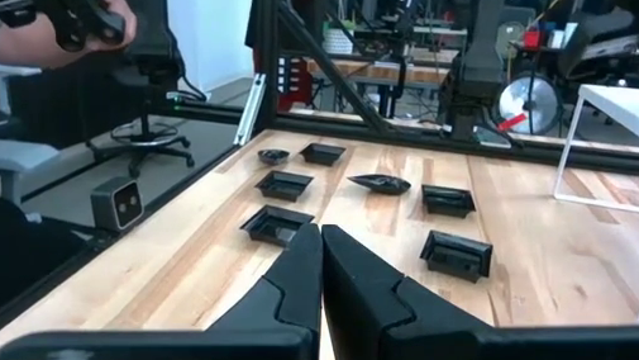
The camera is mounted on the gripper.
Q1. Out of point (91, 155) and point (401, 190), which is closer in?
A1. Point (401, 190).

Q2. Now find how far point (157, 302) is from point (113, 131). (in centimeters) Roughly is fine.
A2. 326 cm.

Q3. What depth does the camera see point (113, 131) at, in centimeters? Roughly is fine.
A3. 318 cm.

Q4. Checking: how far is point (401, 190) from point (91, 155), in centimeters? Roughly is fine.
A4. 297 cm.

